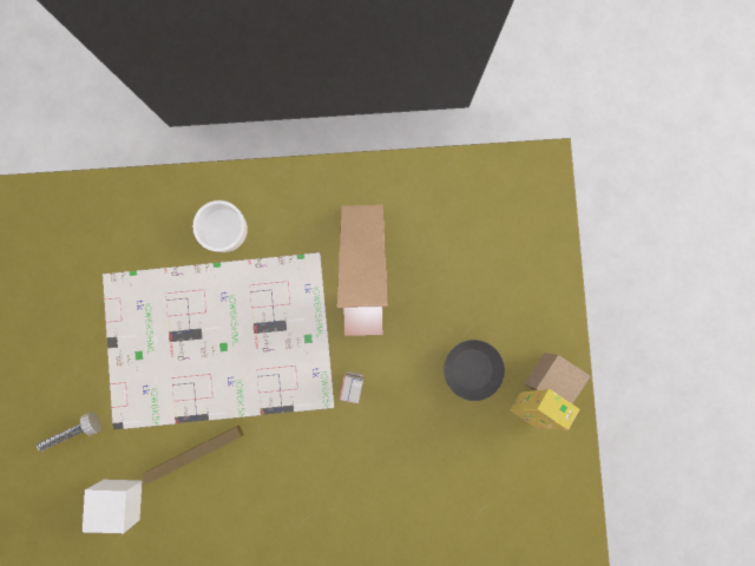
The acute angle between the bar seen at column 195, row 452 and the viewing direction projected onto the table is 63 degrees.
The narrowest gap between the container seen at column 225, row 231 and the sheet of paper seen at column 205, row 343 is 14 mm.
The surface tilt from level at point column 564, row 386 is 0 degrees.
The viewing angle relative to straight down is 4 degrees.
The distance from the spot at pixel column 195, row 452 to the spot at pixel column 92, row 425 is 137 mm.
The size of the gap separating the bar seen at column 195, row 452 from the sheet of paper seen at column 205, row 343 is 10 mm.
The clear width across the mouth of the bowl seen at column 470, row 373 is 78 mm.
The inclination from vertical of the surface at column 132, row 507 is 0 degrees.
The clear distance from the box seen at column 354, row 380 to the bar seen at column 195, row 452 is 143 mm.
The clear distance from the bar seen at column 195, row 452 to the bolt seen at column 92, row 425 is 80 mm.
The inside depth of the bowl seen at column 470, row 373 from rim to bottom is 15 mm.
